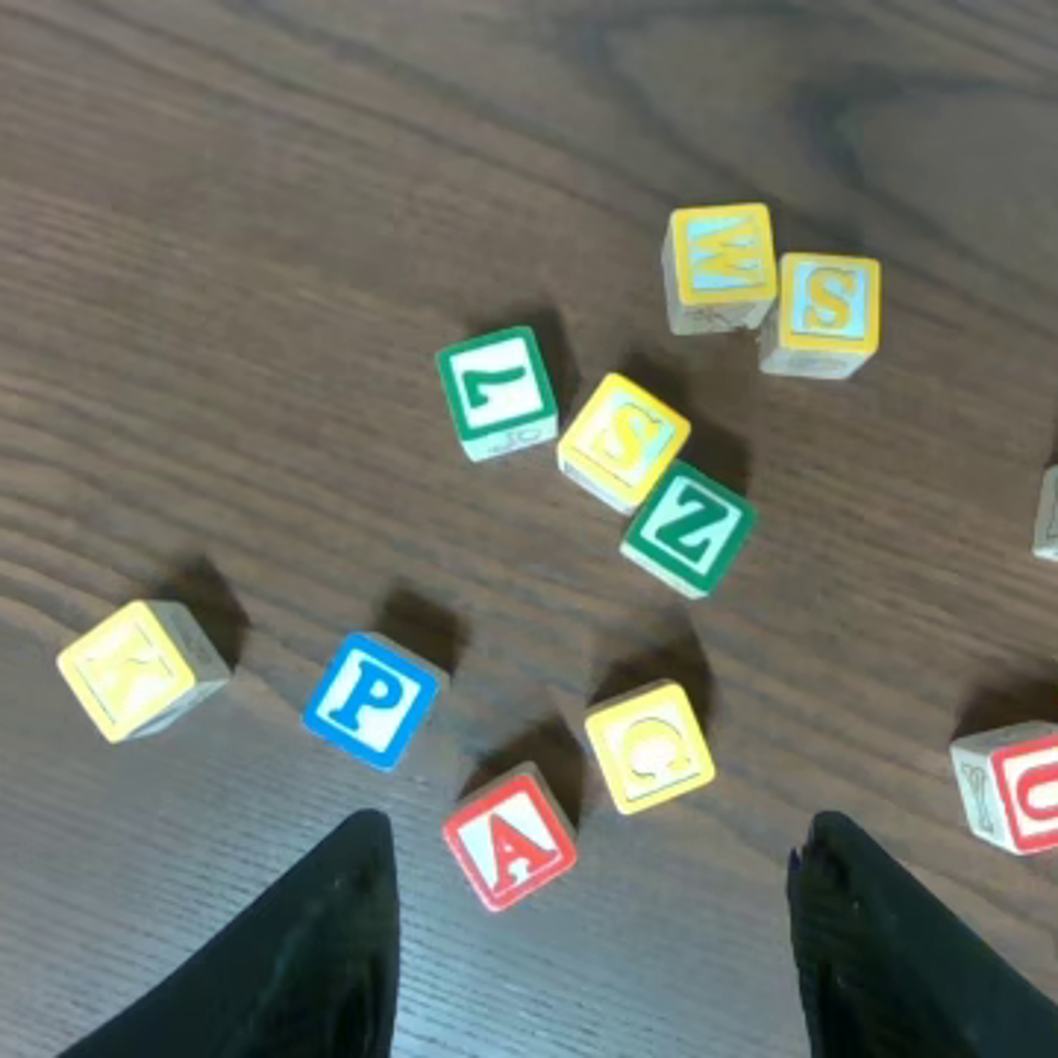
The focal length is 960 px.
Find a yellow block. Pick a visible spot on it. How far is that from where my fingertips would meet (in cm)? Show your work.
Where the fingertips would meet: pixel (579, 868), depth ≈ 9.5 cm
Yellow block: pixel (645, 730), depth ≈ 27.2 cm
Forward = object depth - fingertip depth = 27.2 - 9.5 = 17.7 cm
Right of the fingertips ≈ 1.7 cm
Down from the fingertips ≈ 2.3 cm
Total distance = √(forward² + right² + down²) = √(17.7² + 1.7² + 2.3²) = 17.9 cm
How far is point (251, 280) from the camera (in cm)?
31.8
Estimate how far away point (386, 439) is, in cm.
31.2
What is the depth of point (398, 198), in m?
0.322
